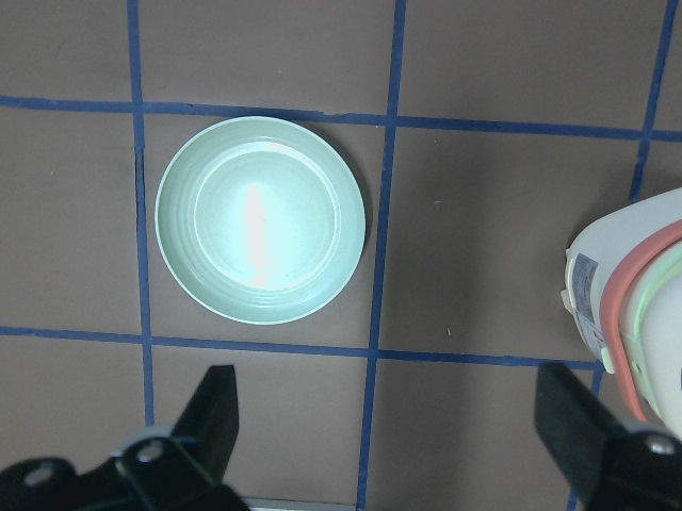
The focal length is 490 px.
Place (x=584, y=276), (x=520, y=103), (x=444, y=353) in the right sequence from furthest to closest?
1. (x=444, y=353)
2. (x=520, y=103)
3. (x=584, y=276)

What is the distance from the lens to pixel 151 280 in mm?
505

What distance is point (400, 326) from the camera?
50.7cm

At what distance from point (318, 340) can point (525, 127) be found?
294 millimetres

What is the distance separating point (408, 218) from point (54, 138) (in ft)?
1.170

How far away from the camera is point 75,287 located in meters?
0.508

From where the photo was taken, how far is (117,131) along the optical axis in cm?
48.0

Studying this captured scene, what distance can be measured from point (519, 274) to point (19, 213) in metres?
0.507

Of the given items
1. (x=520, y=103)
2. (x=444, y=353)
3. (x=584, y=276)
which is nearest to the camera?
(x=584, y=276)

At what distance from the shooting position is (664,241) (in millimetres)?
319

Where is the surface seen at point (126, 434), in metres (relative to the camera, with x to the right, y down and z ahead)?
(-0.239, 0.197, 0.536)

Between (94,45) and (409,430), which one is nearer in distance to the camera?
(94,45)

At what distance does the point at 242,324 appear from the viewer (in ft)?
1.678

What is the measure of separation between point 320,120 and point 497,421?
36.0 centimetres

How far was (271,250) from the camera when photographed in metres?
0.494

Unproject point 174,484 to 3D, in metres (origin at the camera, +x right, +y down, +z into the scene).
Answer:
(-0.032, 0.043, 0.091)

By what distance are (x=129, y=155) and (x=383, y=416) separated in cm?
37.1

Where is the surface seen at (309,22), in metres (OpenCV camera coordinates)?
(-0.034, -0.216, 0.459)

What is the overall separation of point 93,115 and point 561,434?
496 millimetres

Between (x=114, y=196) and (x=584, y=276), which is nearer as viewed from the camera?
(x=584, y=276)

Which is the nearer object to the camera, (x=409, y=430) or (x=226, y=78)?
(x=226, y=78)

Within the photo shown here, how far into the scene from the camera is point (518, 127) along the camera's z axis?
1.540 feet

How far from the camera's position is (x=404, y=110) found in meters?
0.470
